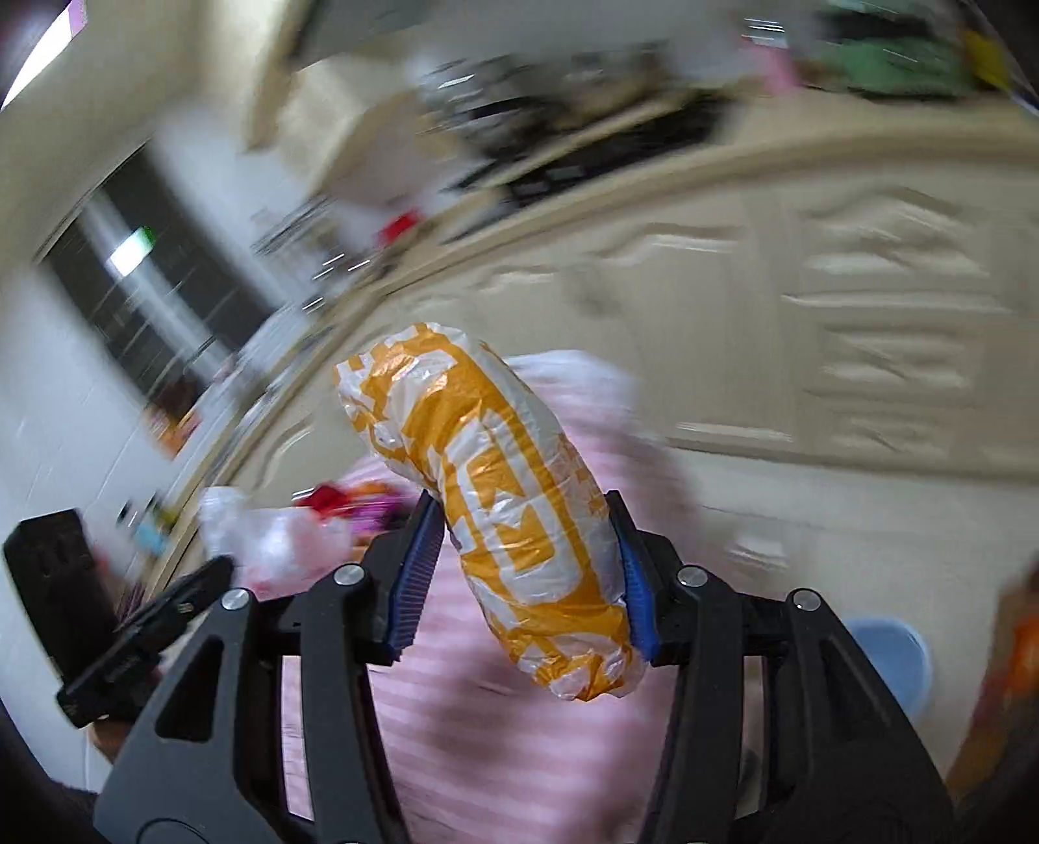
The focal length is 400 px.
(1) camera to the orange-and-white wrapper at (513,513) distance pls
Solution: 93 millimeters
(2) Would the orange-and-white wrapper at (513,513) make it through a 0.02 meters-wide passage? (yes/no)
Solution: no
